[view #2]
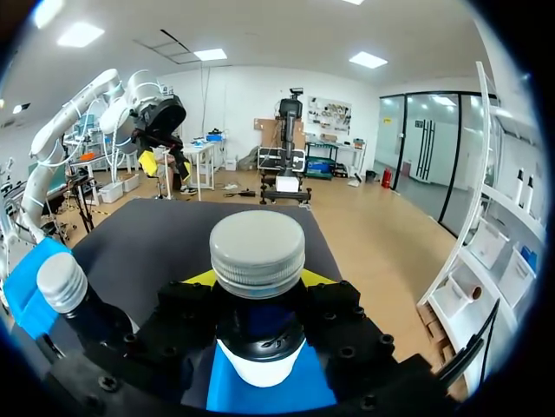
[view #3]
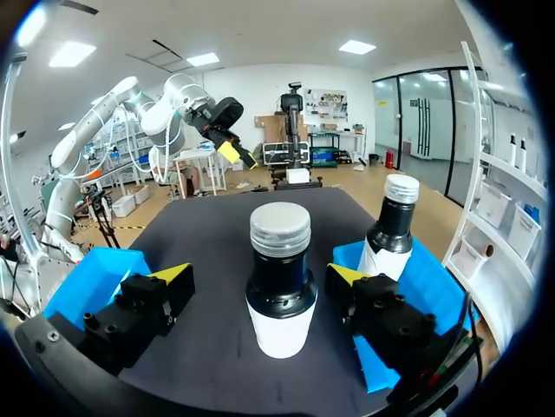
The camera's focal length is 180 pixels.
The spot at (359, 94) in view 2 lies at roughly 3.526 m from the camera.
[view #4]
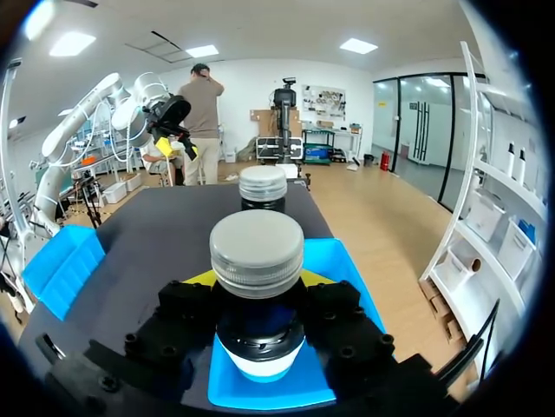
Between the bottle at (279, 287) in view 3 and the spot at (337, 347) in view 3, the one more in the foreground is the bottle at (279, 287) in view 3.
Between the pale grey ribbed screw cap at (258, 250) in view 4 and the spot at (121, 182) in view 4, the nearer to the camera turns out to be the pale grey ribbed screw cap at (258, 250) in view 4.
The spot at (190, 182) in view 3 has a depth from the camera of 2.523 m.
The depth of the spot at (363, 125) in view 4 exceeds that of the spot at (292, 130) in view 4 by 0.629 m.
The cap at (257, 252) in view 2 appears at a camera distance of 0.073 m.
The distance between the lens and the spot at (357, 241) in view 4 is 1.544 m.
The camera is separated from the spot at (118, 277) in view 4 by 0.253 m.
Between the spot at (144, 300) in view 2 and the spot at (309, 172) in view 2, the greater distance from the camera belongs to the spot at (309, 172) in view 2.
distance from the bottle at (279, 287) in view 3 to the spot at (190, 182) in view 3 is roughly 2.684 m
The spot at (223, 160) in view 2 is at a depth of 4.002 m.
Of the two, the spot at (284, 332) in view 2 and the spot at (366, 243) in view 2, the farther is the spot at (366, 243) in view 2.
